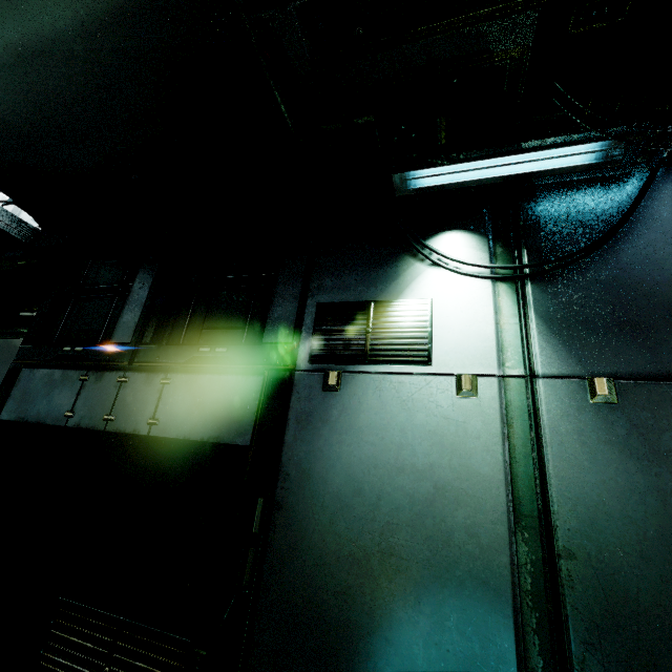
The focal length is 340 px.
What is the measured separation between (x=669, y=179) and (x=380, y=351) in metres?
2.52

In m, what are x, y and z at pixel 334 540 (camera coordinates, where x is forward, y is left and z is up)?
(2.23, 0.01, -1.36)

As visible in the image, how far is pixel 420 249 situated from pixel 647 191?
1.63 metres

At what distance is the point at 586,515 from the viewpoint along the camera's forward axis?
1.91 meters

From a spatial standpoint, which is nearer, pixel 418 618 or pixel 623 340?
pixel 418 618

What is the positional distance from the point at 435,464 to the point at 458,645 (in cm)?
93

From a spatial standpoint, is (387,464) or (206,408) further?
(206,408)

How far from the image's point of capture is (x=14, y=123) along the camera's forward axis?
2.89 metres

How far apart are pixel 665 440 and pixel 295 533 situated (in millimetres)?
2338

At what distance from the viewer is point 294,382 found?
277 cm

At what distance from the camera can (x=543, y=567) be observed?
6.15 feet

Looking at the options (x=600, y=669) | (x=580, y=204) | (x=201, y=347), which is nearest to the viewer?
(x=600, y=669)

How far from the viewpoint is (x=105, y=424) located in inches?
125

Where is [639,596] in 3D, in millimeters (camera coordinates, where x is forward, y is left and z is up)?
(1724, -1559, -1339)

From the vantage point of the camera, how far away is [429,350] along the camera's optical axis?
253cm

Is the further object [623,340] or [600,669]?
[623,340]

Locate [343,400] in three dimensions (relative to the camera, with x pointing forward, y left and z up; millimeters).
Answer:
(2590, -61, -498)

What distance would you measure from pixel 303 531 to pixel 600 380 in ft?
7.18

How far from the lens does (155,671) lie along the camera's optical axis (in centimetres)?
225

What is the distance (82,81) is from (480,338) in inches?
138

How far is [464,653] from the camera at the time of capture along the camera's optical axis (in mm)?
1832

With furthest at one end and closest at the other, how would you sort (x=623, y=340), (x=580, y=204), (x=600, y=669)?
(x=580, y=204)
(x=623, y=340)
(x=600, y=669)

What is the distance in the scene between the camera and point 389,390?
2520mm
